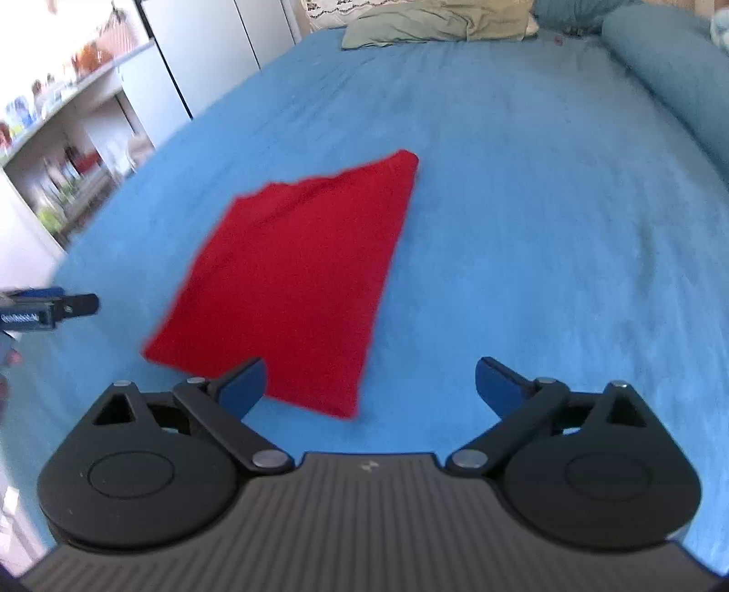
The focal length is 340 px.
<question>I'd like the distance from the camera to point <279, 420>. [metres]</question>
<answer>approx. 0.226 m</answer>
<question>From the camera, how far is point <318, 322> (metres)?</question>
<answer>approx. 0.266 m</answer>
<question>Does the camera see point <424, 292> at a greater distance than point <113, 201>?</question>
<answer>no</answer>
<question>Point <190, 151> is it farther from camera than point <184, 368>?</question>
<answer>yes</answer>
